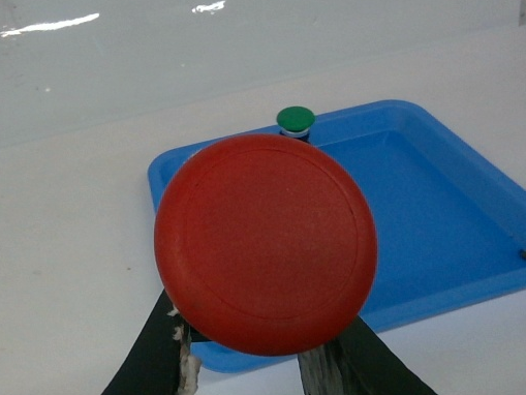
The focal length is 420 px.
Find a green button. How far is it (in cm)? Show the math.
Location: (296, 118)
Edge pixels: (277, 115), (311, 126)
Size in pixels = sqrt((311 - 277)**2 + (126 - 115)**2) = 36 px
Real size ~ 3.6 cm
Depth = focal length * real size / size in pixels = 420 * 3.6 / 36 = 42.0 cm
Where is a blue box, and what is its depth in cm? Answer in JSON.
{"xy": [423, 164], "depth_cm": 45.1}
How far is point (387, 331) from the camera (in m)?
0.32
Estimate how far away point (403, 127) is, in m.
0.49
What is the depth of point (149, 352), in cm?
6.9
